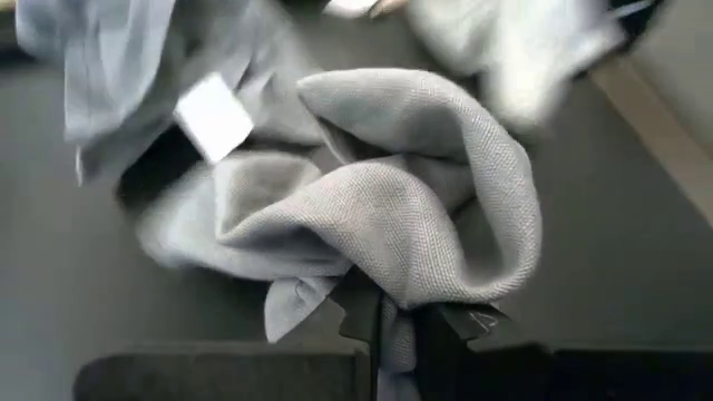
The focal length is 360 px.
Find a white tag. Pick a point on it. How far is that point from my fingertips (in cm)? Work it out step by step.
Where the fingertips would meet: pixel (393, 267), depth: about 11.0 cm
White tag: pixel (214, 120), depth: about 24.1 cm
Ahead = object depth - fingertip depth = 24.1 - 11.0 = 13.1 cm
Right of the fingertips: about -10.7 cm
Down from the fingertips: about -7.5 cm
Distance = sqrt(ahead^2 + right^2 + down^2) = sqrt(13.1^2 + (-10.7)^2 + (-7.5)^2) = 18.5 cm
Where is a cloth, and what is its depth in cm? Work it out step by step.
Position in the image: (135, 49)
Edges: (66, 89), (301, 50)
Apparent size = sqrt((301 - 66)^2 + (89 - 50)^2) = 238 px
Real size: about 16.4 cm
Distance from the camera = focal length * real size / apparent size = 360 * 16.4 / 238 = 24.8 cm
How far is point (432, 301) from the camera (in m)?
0.07
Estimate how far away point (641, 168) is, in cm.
22.0
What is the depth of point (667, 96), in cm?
24.0
